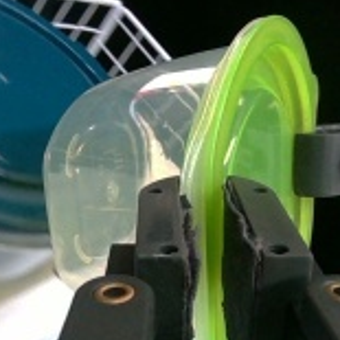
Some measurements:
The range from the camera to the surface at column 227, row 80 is 12.0cm.
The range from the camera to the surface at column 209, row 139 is 11.2cm.
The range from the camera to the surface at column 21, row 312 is 41.5cm.
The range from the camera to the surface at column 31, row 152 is 19.6cm.
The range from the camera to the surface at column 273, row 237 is 8.2cm.
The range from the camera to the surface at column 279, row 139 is 18.7cm.
